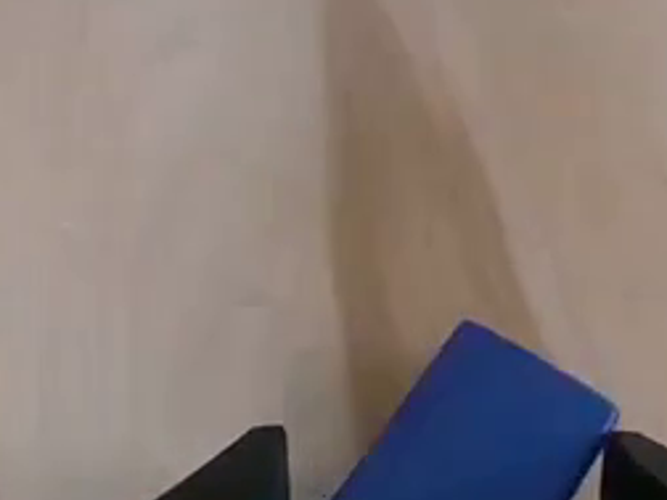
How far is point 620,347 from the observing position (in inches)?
4.32

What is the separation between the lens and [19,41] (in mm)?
135

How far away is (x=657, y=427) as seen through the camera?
0.105 m

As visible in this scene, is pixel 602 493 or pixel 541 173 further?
pixel 541 173

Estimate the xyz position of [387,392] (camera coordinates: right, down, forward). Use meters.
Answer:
(0.007, 0.018, 0.108)

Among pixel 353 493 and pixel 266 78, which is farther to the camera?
pixel 266 78

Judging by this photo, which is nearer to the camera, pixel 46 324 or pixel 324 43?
pixel 46 324

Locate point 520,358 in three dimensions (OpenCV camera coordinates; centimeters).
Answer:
(2.3, 1.3, 10.2)

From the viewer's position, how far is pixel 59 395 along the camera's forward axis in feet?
0.356

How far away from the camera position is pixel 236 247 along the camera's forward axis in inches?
4.64

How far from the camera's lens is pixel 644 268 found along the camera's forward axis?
115 millimetres

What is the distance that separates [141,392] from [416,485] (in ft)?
0.121

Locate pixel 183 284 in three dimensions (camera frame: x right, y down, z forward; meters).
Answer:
(-0.020, 0.005, 0.115)

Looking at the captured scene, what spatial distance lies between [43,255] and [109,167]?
0.016 meters

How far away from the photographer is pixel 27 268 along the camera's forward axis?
0.117m

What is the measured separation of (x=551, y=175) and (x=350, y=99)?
0.031m

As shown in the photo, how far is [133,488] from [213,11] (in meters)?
0.074

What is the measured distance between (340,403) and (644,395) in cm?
3.9

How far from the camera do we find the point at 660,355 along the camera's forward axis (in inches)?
4.29

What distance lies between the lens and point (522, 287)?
114mm
